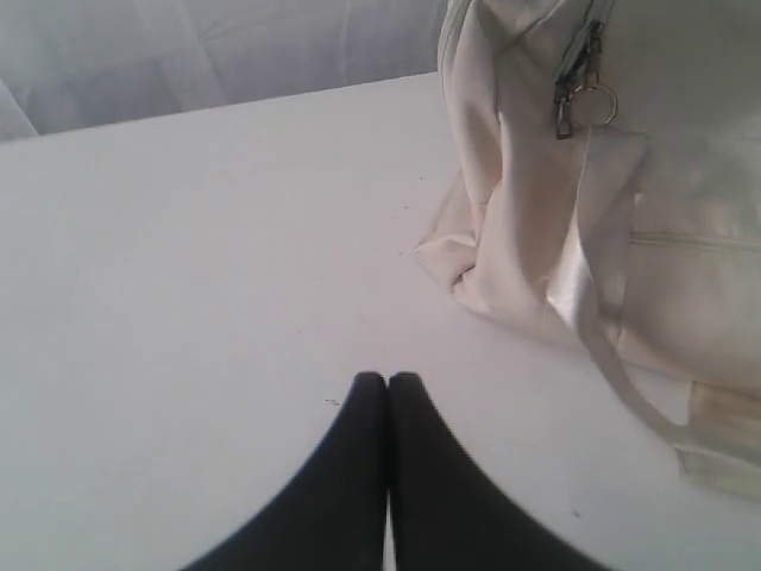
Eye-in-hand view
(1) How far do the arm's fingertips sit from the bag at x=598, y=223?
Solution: My estimate: 8.3 inches.
